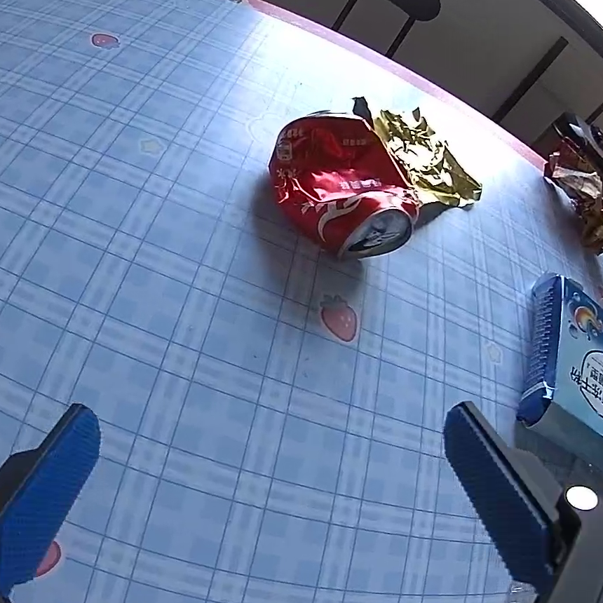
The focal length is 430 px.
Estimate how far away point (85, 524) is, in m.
0.155
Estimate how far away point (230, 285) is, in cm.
24.3
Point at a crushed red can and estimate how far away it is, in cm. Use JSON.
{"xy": [321, 182], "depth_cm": 28.2}
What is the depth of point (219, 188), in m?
0.276
